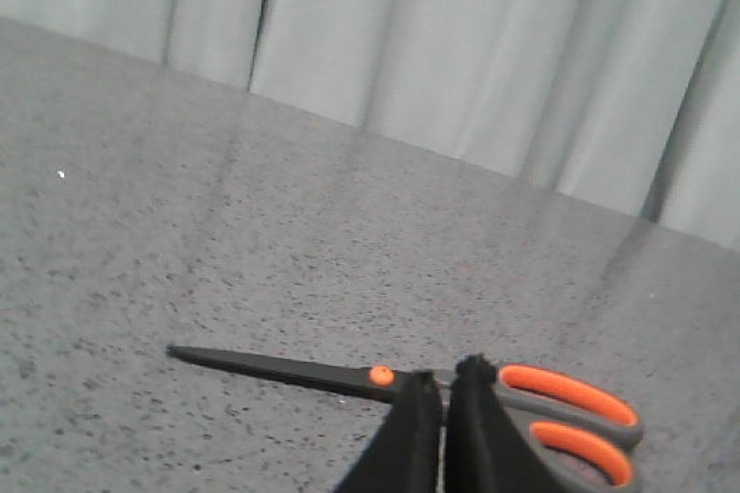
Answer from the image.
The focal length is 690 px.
from the fingertips, is the scissors @ (518, 401) under 3in away
no

